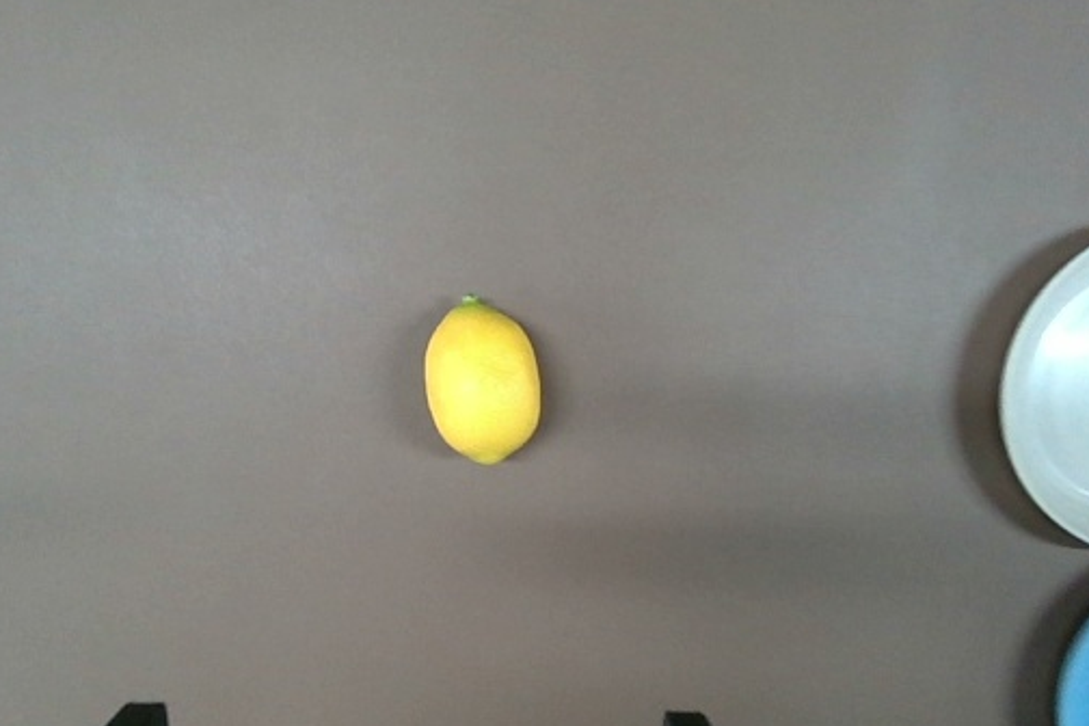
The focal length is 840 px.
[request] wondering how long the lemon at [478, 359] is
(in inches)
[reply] Maybe 3.6in.
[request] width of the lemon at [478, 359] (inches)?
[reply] Something like 2.4in.
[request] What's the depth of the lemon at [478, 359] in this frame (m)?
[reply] About 0.445m.
